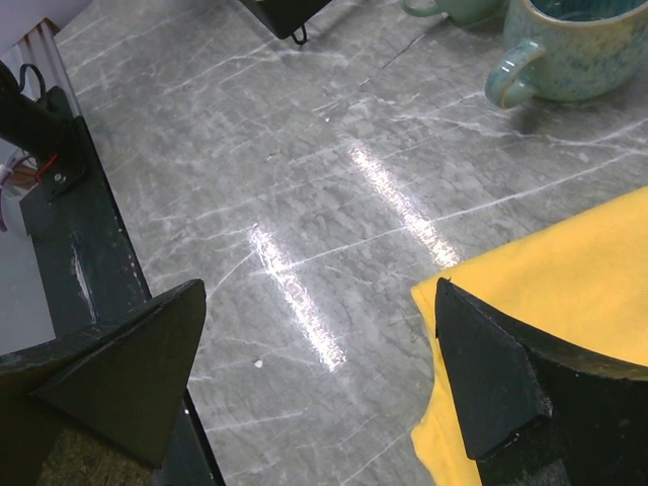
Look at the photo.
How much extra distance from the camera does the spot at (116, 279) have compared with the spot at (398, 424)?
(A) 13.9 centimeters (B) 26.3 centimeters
(A) 13.9 centimeters
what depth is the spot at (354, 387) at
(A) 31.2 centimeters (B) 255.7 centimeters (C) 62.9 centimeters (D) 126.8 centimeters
(A) 31.2 centimeters
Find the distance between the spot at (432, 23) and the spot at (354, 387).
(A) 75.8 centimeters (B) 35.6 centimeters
(B) 35.6 centimeters
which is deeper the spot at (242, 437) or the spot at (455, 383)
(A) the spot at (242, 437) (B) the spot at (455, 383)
(A) the spot at (242, 437)
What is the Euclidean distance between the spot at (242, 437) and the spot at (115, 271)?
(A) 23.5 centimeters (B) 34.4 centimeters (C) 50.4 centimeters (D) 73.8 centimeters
(A) 23.5 centimeters
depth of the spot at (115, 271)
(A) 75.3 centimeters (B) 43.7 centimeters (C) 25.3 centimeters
(B) 43.7 centimeters
